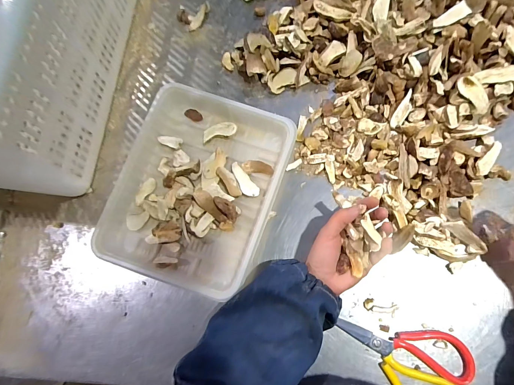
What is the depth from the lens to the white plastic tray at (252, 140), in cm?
38.5
